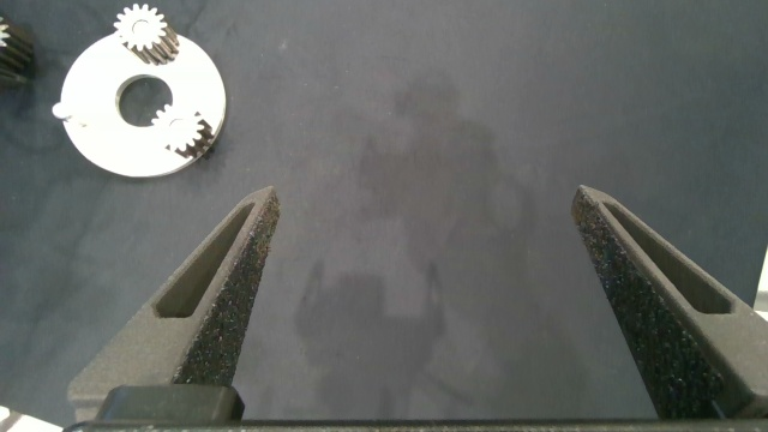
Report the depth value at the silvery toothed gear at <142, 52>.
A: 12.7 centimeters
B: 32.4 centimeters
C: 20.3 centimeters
B: 32.4 centimeters
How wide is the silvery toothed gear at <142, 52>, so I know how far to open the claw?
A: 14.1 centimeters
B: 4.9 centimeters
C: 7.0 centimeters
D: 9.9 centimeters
A: 14.1 centimeters
